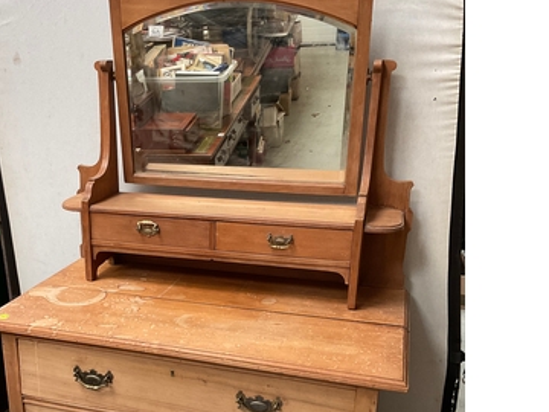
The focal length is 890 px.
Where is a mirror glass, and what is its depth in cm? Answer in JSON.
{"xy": [240, 93], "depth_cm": 207.3}
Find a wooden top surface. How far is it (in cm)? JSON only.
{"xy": [220, 322], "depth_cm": 194.5}
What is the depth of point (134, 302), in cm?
204.7
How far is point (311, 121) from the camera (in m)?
2.03
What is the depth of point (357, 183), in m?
2.03
